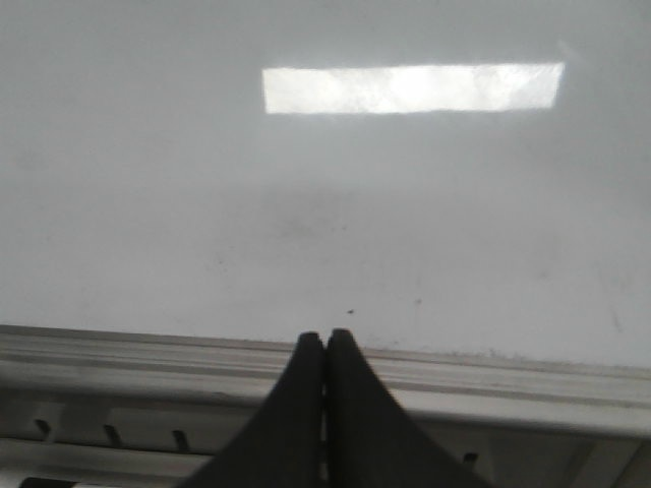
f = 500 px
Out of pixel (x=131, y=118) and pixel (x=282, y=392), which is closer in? Pixel (x=282, y=392)
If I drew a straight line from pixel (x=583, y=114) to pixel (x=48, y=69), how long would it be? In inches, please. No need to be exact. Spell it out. Nine inches
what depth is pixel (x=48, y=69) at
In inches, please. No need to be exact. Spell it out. Eight inches
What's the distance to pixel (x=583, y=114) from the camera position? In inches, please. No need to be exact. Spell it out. Eight inches
